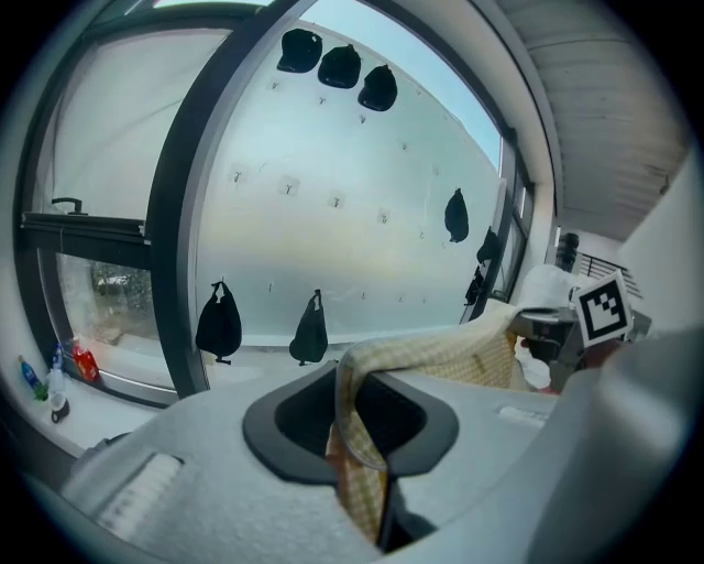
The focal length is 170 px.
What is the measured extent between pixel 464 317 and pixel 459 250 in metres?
0.630

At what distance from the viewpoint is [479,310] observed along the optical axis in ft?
3.588

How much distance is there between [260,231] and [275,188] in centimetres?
13.1

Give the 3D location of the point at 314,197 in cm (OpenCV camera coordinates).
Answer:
(-10.2, -25.2, 47.1)

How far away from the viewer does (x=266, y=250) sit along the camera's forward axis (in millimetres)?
463

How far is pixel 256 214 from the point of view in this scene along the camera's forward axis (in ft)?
1.379

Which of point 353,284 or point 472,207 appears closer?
point 353,284

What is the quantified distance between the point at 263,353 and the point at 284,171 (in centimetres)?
62.1

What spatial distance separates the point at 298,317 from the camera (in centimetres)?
57.2

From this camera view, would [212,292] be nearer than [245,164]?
No

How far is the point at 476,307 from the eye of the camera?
110.1 cm

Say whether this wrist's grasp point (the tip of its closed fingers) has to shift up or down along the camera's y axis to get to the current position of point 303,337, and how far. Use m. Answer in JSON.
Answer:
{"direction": "down", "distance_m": 0.144}

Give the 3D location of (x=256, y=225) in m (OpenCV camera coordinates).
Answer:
(-0.259, -0.158, 0.430)

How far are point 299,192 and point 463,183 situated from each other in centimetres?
85.3

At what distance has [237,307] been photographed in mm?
469

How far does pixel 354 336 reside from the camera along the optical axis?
2.347 ft

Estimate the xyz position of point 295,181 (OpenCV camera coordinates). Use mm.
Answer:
(-152, -290, 433)

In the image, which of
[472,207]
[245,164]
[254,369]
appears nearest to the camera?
[245,164]

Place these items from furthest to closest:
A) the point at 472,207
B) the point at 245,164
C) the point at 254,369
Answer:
1. the point at 472,207
2. the point at 254,369
3. the point at 245,164

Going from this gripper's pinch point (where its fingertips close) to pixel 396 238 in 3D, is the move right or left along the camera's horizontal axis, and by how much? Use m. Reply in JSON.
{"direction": "right", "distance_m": 0.187}

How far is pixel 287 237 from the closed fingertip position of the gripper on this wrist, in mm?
451

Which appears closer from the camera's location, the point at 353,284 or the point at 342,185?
the point at 342,185

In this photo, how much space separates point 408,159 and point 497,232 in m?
0.997

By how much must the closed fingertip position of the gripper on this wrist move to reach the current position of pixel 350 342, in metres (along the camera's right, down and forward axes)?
(0.004, 0.219, 0.603)

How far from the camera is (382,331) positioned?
780 mm

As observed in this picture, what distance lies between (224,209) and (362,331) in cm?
67.8

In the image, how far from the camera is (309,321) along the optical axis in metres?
0.552
